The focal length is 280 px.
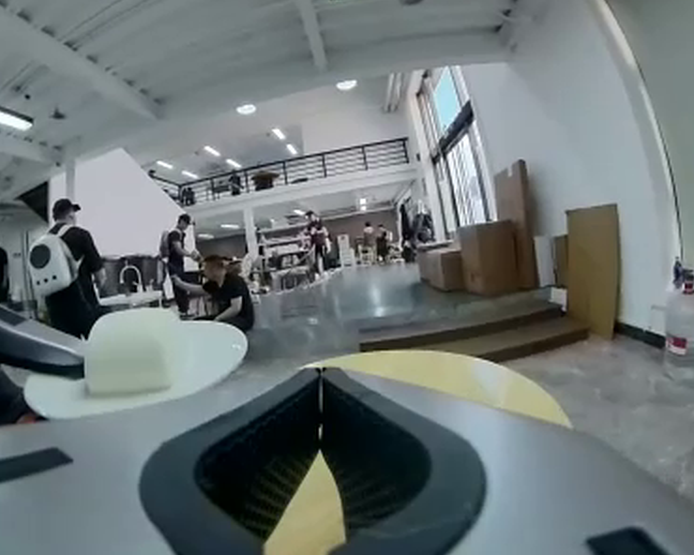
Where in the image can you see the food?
(135, 349)

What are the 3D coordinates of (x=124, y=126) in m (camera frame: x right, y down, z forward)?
(-2.584, -1.696, 2.430)

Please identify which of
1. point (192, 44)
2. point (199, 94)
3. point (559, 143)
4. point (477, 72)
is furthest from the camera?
point (477, 72)

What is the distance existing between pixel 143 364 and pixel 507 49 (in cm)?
346.9

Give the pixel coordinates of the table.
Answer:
(469, 385)

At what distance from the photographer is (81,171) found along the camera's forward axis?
2.74 meters

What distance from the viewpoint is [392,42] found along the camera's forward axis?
84.70 inches

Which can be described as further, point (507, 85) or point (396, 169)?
point (396, 169)

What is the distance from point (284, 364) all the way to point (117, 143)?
126.71 inches

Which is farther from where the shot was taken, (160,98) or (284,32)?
(160,98)

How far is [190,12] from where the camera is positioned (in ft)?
4.32

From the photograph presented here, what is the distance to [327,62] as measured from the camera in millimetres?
2155

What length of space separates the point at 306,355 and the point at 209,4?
10.064 ft

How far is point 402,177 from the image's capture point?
15.965 feet

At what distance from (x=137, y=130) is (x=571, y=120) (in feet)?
14.09

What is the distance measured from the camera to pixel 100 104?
1999mm

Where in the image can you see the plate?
[190, 366]

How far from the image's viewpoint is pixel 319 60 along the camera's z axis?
2.10 m

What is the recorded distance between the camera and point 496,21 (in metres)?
1.91

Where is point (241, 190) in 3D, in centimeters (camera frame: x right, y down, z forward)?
(-195.3, -158.7, 483.0)
